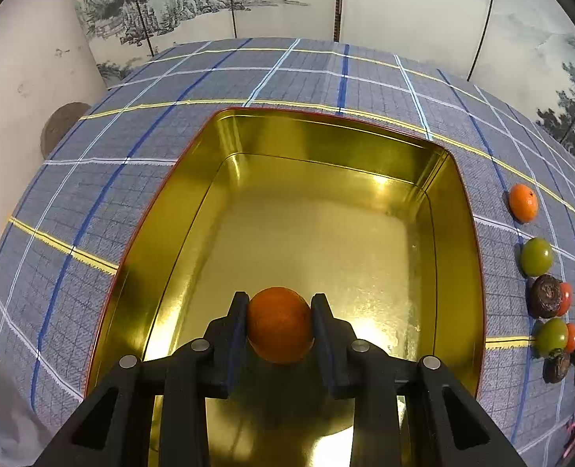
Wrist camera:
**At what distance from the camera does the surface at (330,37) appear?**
roughly 0.608 meters

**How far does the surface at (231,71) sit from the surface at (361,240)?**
roughly 0.316 meters

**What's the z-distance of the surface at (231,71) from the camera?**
roughly 0.298 meters

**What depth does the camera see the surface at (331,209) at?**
roughly 0.168 meters

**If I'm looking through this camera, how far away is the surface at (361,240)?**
roughly 0.156 meters

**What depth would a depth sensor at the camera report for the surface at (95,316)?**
roughly 0.127 meters

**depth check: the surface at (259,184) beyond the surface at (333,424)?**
yes

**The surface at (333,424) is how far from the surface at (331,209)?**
roughly 0.139 meters

